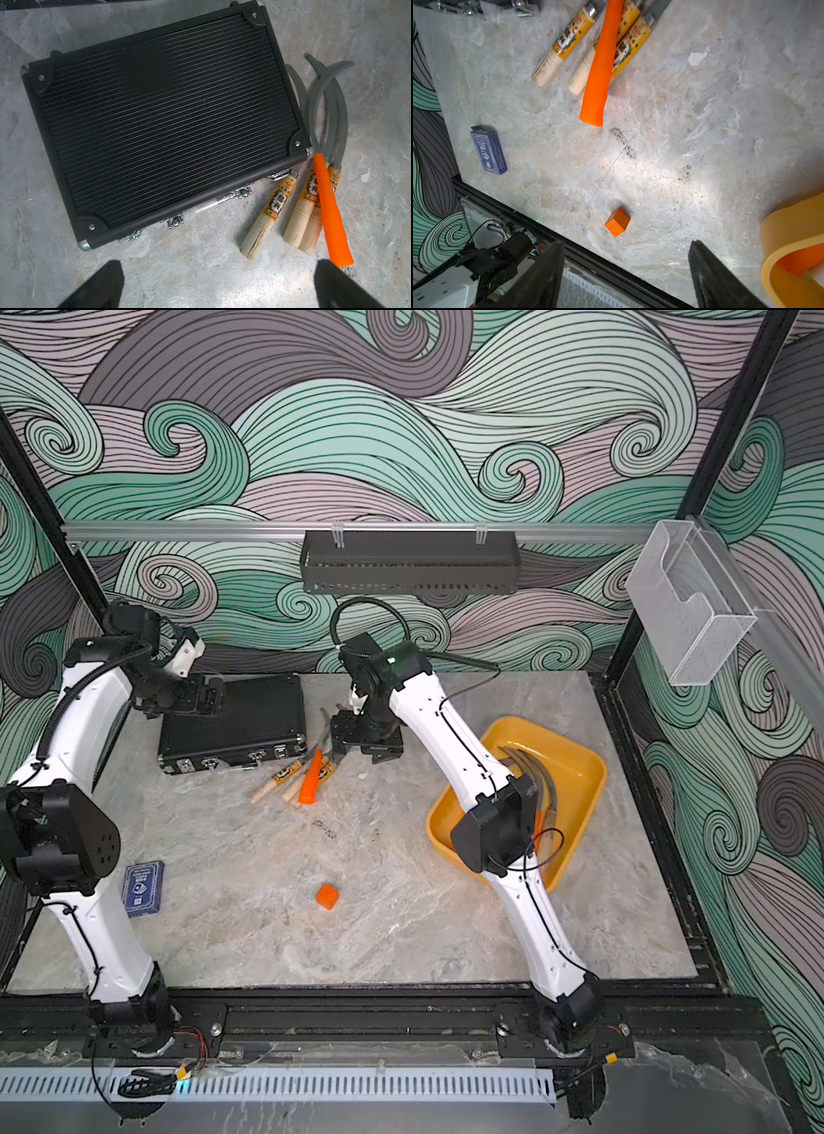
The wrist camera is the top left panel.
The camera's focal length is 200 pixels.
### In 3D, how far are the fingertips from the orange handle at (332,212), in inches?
It measures 9.6 in.

